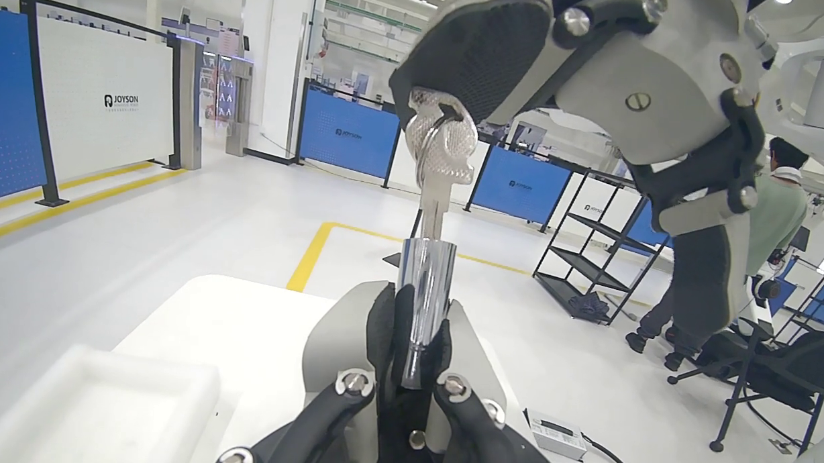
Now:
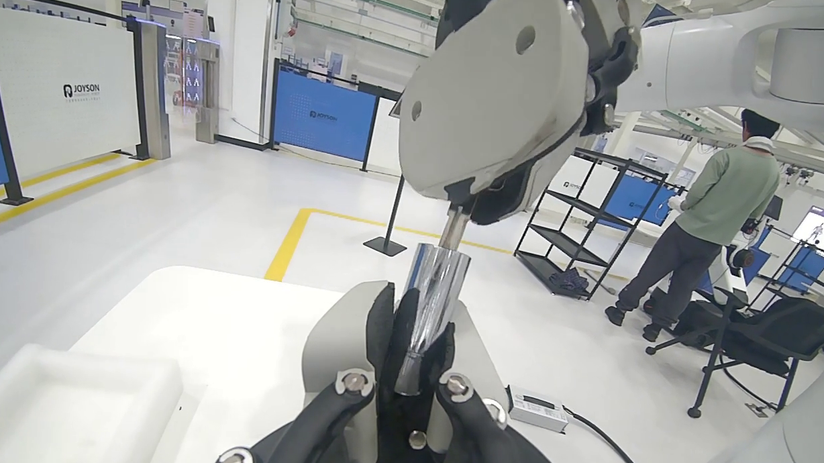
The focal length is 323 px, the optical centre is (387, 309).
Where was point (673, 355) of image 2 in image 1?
[695, 385]
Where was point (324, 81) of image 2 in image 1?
[350, 100]
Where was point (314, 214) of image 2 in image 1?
[336, 228]
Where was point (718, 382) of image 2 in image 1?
[741, 416]
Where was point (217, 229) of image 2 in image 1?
[242, 238]
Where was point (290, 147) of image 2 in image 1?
[315, 162]
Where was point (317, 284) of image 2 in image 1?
[337, 296]
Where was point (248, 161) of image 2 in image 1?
[274, 174]
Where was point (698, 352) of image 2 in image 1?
[721, 384]
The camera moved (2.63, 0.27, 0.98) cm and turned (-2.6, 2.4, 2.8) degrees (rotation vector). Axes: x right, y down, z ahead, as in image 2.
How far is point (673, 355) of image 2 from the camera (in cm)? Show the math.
In image 1: (695, 385)
Lens distortion: too large to triangulate
Depth by eye ≈ 224.8 cm
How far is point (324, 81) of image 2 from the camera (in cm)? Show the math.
In image 1: (350, 100)
Lens distortion: small
With the camera's turn undone = (350, 100) rotated by (2.6, -2.4, -2.8) degrees = (324, 80)
Disparity in y = 80 - 81 = -1 px, too small to triangulate
Depth by eye ≈ 435.9 cm
